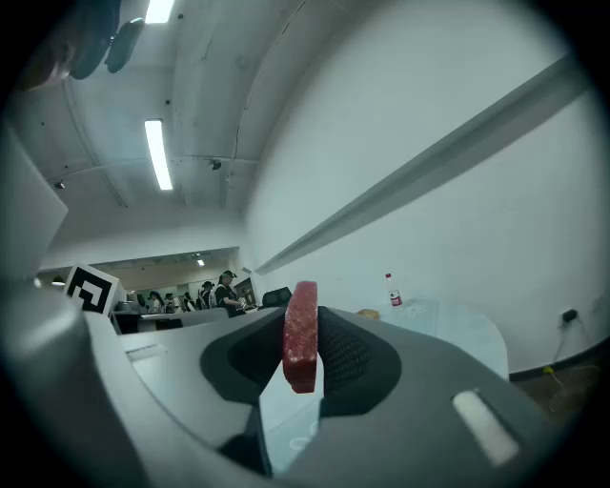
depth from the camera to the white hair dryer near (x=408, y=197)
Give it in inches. Not in this picture.
